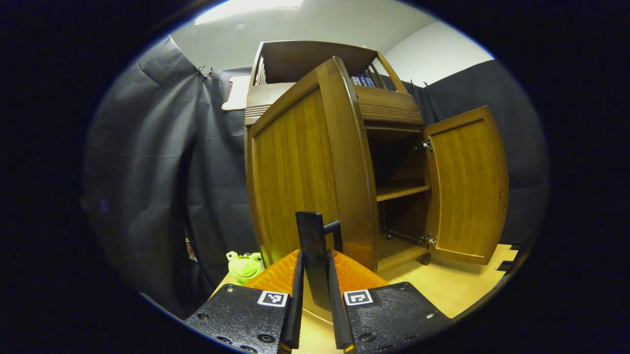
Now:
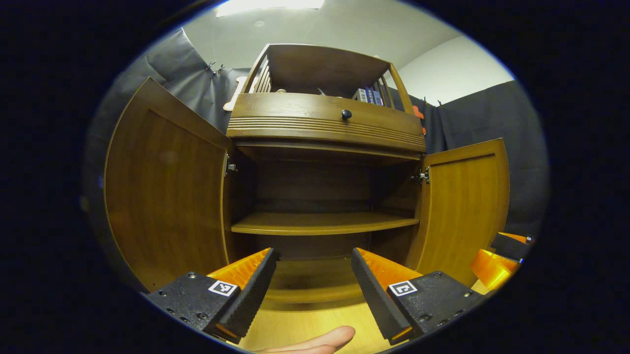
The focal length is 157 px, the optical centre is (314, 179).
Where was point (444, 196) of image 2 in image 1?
[448, 160]
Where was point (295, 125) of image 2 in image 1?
hidden
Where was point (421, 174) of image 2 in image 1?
[424, 144]
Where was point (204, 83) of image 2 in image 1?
[197, 87]
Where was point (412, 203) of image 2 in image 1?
[420, 172]
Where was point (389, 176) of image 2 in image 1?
[394, 152]
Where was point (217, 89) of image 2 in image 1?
[212, 91]
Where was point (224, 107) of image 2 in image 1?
[223, 107]
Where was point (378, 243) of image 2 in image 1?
[394, 218]
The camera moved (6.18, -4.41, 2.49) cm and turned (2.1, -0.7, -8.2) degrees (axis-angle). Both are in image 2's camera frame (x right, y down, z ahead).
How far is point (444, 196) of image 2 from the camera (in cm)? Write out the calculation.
Match in image 1: (448, 160)
Lens distortion: too large to triangulate
Depth ≈ 30.3 cm
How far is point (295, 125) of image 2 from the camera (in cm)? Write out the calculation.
Match in image 1: hidden, so can't triangulate
Depth ≈ 32.9 cm
